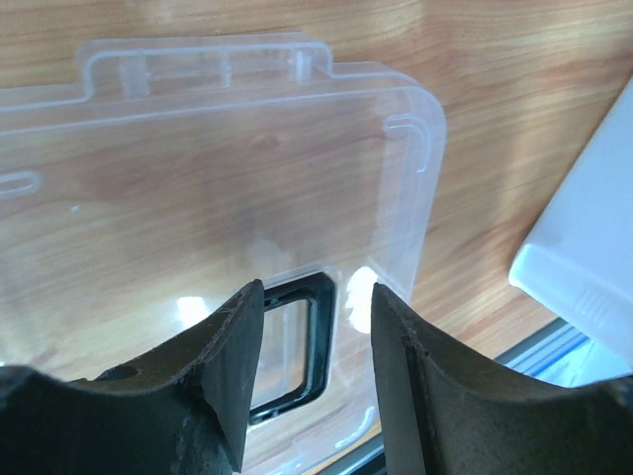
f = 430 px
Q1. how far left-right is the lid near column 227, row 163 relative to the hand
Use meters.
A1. About 0.029 m left, I think.

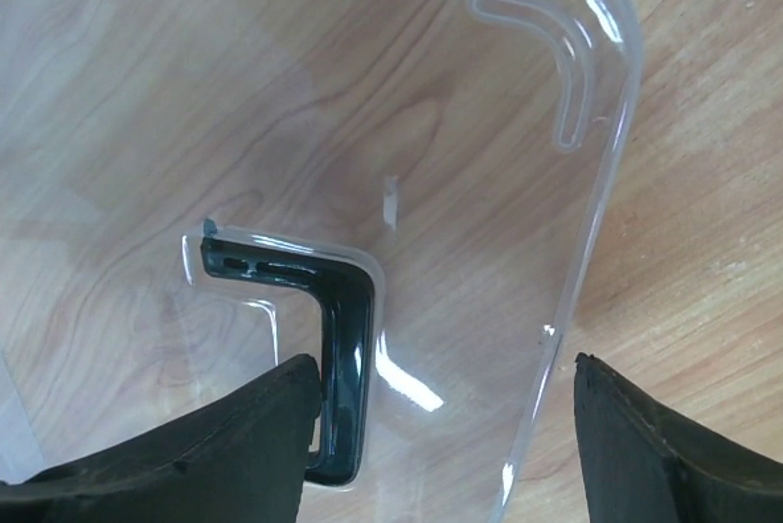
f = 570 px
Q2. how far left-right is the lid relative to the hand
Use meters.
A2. About 0.064 m left, I think.

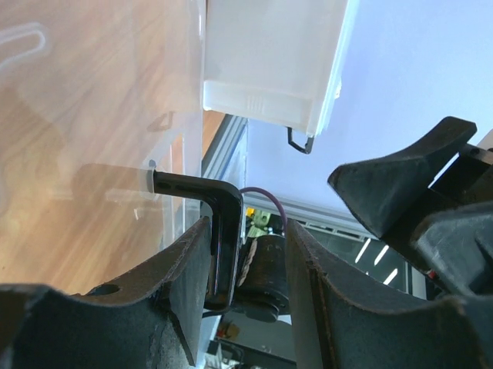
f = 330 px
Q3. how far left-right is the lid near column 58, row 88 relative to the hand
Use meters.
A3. About 0.088 m left, I think.

